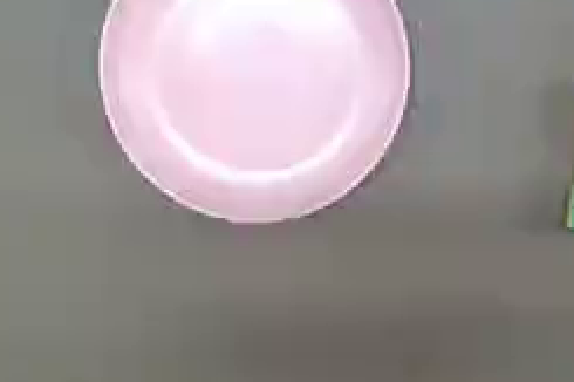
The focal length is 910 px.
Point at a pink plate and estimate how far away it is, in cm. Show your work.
Pixel: (251, 48)
Endpoints: (99, 66), (408, 66)
Size in pixels = 408 - 99 = 309 px
Real size ≈ 19.8 cm
Depth = focal length * real size / size in pixels = 910 * 19.8 / 309 = 58.3 cm
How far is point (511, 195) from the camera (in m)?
0.615
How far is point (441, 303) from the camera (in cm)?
62.7
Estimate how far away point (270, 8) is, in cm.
59.1
